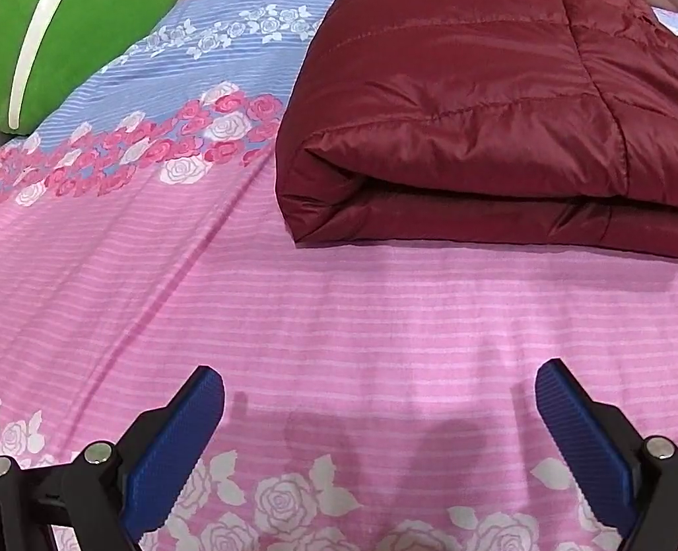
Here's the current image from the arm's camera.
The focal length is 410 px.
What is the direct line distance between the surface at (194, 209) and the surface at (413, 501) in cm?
roughly 19.6 cm
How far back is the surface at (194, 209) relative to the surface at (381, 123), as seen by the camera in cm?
roughly 8.6 cm
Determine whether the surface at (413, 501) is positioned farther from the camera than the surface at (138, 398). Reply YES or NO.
NO
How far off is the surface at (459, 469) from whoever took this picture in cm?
roughly 12.1 cm
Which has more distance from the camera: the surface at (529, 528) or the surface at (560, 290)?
the surface at (560, 290)
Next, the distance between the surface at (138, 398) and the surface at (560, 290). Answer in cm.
roughly 18.6 cm
